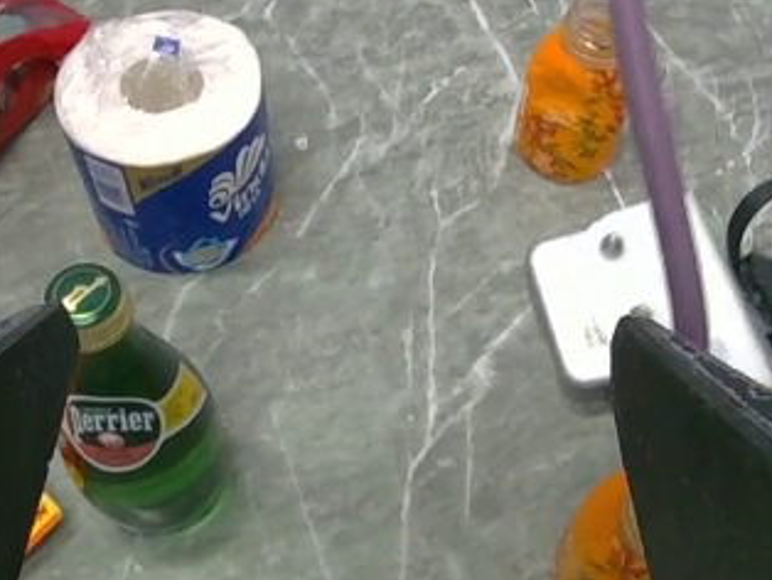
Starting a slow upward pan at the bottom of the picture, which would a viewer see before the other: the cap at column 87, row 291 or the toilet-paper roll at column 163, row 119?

The cap.

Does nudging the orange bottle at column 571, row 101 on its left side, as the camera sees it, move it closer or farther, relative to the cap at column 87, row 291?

Farther.

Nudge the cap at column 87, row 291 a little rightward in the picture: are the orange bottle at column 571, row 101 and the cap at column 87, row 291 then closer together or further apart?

Closer together.

